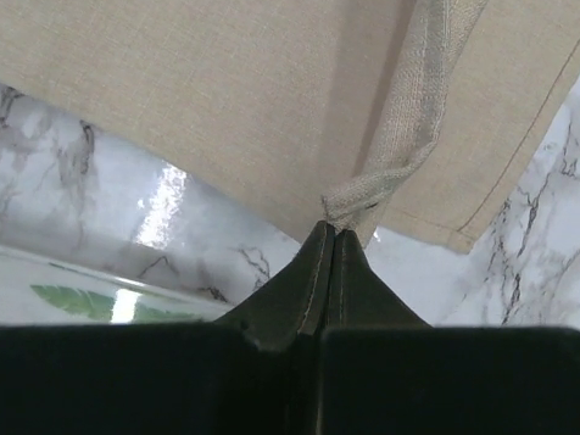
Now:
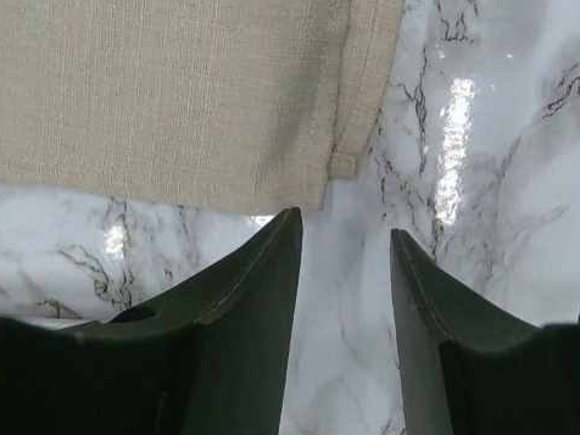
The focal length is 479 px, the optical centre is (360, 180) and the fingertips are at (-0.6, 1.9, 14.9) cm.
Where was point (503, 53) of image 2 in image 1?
out of view
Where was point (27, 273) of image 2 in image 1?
[204, 262]
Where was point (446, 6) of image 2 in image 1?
[569, 152]
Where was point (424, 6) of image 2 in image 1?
[557, 148]
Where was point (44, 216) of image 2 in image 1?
[240, 219]
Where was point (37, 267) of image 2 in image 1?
[215, 258]
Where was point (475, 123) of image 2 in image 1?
[561, 230]
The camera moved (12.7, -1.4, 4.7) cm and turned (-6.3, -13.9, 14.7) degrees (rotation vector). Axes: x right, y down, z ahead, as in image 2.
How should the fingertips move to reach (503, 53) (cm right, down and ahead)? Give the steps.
In image 1: out of view, so can't triangulate
Estimated depth ≈ 17.3 cm
Right of the camera = (x − centre x) × depth ÷ focal length = (503 − 360) × 17.3 ÷ 479 = 5.2 cm
Down from the camera = (y − centre y) × depth ÷ focal length = (53 − 180) × 17.3 ÷ 479 = -4.6 cm
Offset = (right, down, depth) − fingertips = (5.2, -4.6, 17.3) − (-0.6, 1.9, 14.9) = (5.8, -6.5, 2.4) cm
Between the fingers? no
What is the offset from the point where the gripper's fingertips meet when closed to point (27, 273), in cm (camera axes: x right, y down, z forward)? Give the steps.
In image 1: (204, 262)
Lens distortion: small
Corrected for the turn = (204, 262) rotated by (6.3, 13.9, -14.7) degrees = (343, 227)
Disparity in x = 343 − 27 = 316 px
Pixels from centre = 343 − 360 = -17 px
Depth = (focal length × move right − pixels from centre × move ahead) ÷ disparity = (479 × 12.7 − (-17) × 4.7) ÷ 316 = (6083.3 − (-79.9)) ÷ 316 = 6163.2 ÷ 316 = 19.5 cm
Right of the camera ≈ -13.8 cm
Down from the camera ≈ 3.9 cm
Offset = (right, down, depth) − fingertips = (-13.8, 3.9, 19.5) − (-0.6, 1.9, 14.9) = (-13.2, 2.0, 4.6) cm
Between the fingers? no
